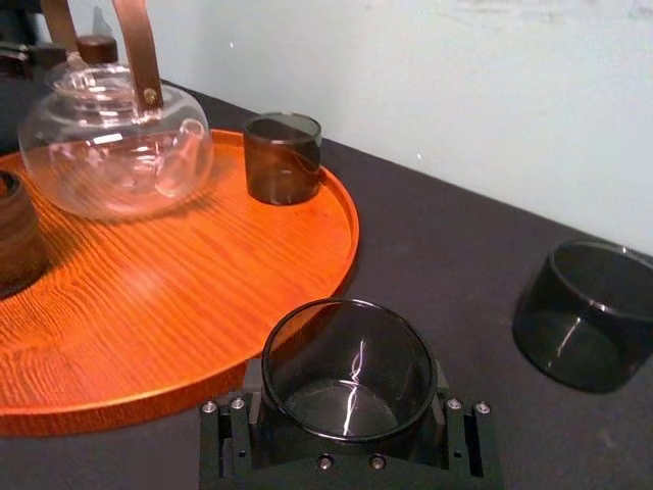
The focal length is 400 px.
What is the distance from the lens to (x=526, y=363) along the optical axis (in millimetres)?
236

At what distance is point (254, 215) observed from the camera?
338 mm

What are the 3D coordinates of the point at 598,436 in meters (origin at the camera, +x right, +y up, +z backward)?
(0.137, -0.094, -0.202)

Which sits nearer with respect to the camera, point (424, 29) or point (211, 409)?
point (211, 409)

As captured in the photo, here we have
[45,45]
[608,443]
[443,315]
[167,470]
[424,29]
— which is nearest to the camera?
[167,470]

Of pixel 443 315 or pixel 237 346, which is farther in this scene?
pixel 443 315

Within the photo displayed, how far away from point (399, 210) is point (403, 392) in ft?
0.724

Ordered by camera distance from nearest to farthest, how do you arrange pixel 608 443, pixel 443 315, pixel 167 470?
pixel 167 470, pixel 608 443, pixel 443 315

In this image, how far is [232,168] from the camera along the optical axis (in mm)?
404

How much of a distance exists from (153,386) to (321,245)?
154 millimetres

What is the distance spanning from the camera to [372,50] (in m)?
0.425

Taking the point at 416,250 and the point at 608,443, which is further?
the point at 416,250

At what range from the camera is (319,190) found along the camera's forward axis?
37.9 cm

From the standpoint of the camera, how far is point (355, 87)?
1.498 feet

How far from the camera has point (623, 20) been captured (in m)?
0.297

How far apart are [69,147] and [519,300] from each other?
332mm

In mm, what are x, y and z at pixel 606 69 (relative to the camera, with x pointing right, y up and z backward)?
(220, 143, -315)

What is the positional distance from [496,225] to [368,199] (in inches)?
4.65

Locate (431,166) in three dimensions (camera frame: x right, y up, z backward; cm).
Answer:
(11.3, 9.3, -44.2)

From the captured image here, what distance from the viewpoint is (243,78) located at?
22.01 inches

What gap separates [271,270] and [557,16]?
0.302 m

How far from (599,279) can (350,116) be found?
0.321 m

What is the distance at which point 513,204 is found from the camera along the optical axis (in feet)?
1.327
